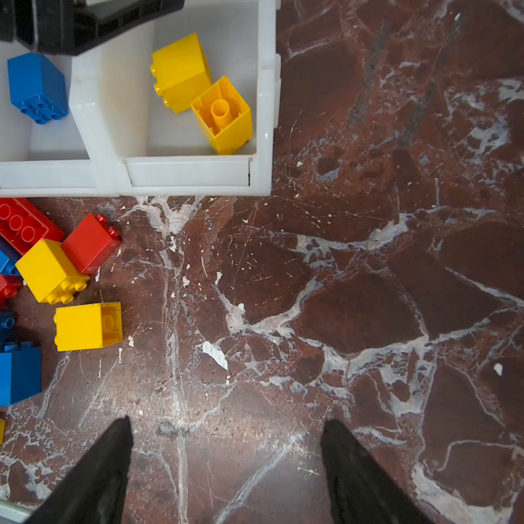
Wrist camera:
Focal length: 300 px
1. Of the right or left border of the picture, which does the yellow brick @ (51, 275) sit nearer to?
Left
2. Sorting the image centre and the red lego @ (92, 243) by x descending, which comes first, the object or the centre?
The centre
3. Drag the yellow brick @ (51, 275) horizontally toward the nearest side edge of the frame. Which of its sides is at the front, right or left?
Left
